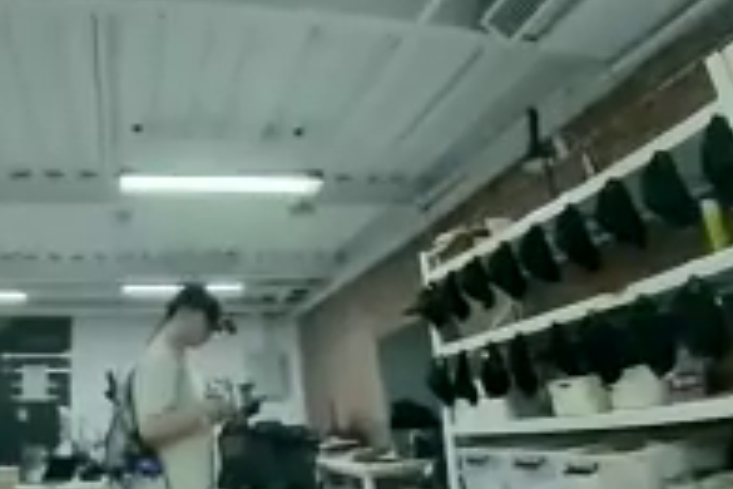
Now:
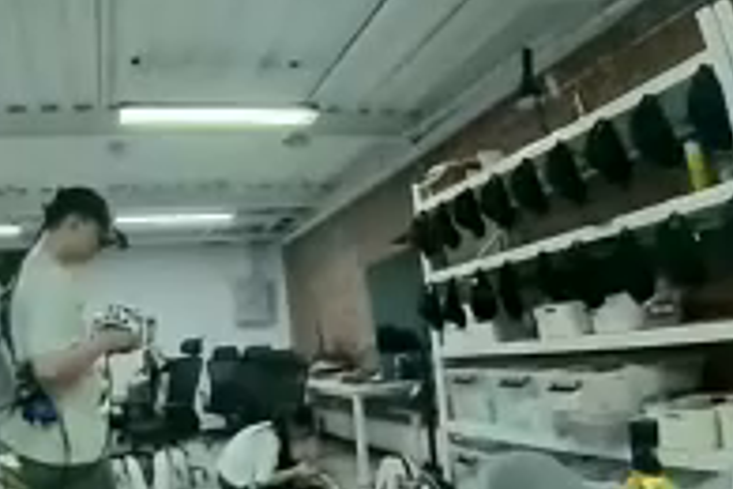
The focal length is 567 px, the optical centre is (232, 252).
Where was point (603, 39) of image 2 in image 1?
[611, 97]
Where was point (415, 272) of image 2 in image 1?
[424, 345]
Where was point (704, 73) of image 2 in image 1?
[718, 124]
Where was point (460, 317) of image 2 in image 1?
[471, 393]
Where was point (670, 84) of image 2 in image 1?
[683, 138]
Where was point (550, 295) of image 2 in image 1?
[565, 369]
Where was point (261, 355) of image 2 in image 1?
[271, 430]
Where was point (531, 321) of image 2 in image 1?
[546, 398]
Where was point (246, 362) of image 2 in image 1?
[256, 437]
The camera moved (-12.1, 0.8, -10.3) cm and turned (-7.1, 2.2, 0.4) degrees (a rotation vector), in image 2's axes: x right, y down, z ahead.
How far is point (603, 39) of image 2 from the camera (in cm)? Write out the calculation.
In image 1: (611, 97)
Lens distortion: too large to triangulate
Depth: about 259.1 cm
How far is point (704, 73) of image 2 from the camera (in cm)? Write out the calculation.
In image 1: (718, 124)
Lens distortion: too large to triangulate
Depth: about 147.2 cm
